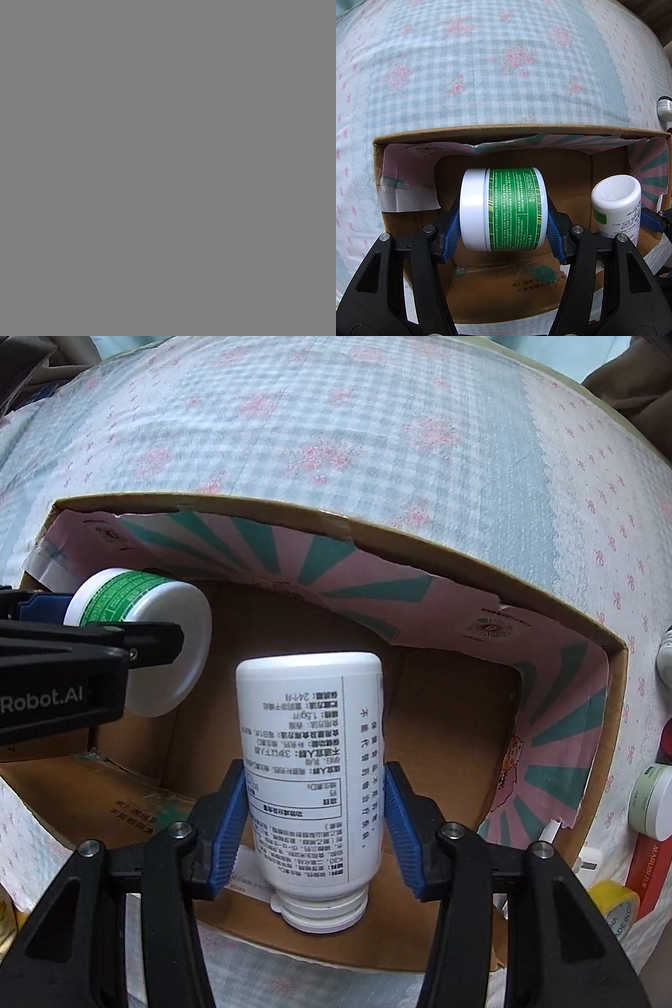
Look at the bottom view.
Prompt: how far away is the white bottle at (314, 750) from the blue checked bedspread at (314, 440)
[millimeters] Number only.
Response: 254

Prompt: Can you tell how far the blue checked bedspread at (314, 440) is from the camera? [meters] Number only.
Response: 0.214

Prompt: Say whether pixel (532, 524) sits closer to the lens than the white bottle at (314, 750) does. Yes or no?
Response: No.

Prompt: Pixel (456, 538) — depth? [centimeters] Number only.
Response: 20.1

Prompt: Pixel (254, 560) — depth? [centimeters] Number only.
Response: 15.0

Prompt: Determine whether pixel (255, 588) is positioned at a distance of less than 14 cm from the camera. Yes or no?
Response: No.

